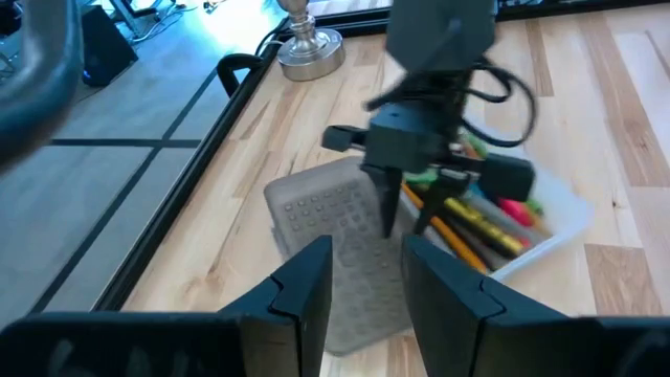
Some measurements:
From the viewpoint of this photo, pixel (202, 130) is 209 centimeters away.
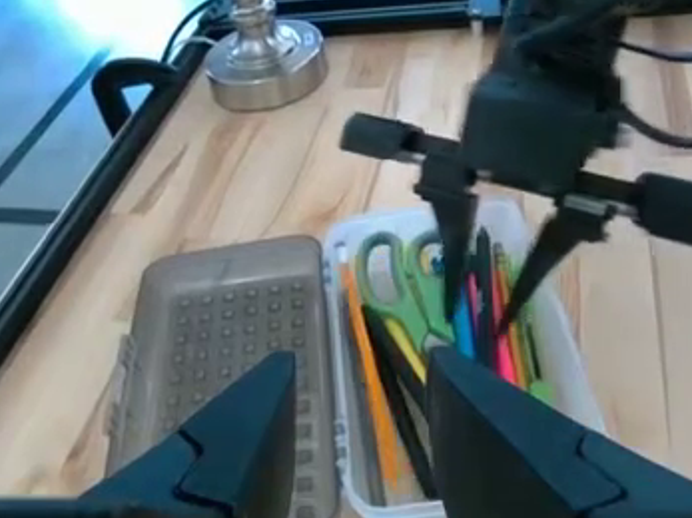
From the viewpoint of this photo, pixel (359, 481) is 35 centimeters away.
